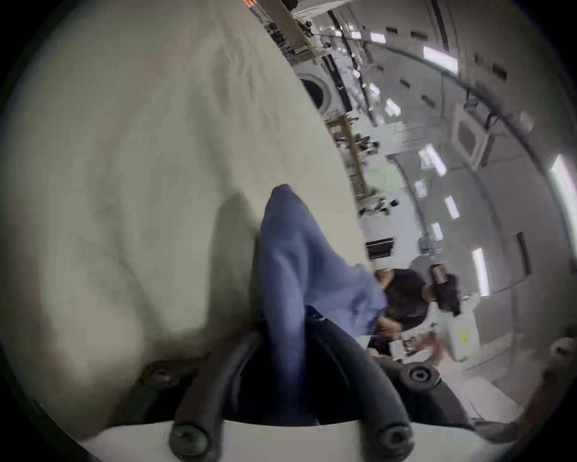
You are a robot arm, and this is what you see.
Prompt: I want to know how far the spot at (394, 179) is from the spot at (382, 130). Measure in centimetres. No need to be exact. Don't use digits.
Response: Two hundred fifty-four centimetres

Prompt: Depth reading at the spot at (382, 130)? Measure in centimetres. No need to be exact. Don't use digits.
Response: Five hundred forty-one centimetres

Prompt: Where along the depth axis is the spot at (384, 146), counting from the camera? Measure in centimetres. No need to be exact. Don't use digits.
Response: Five hundred sixty-five centimetres

Prompt: Tell me how much more distant the spot at (394, 179) is than the spot at (337, 124). Measure in centimetres. No need to be exact. Don't use digits.
Response: Three hundred twenty-three centimetres

Prompt: depth from camera for the spot at (395, 283)
Measure in centimetres. No need to be exact. Don't use digits.
Response: One hundred seventeen centimetres

Prompt: What depth does the camera see the spot at (374, 241) at? Measure in centimetres. No need to be exact. Don't use digits.
Response: Five hundred three centimetres

Prompt: how far away is the spot at (374, 241) from the spot at (384, 146)
Measure in centimetres. No need to be exact. Don't use digits.
Response: Three hundred ninety-six centimetres

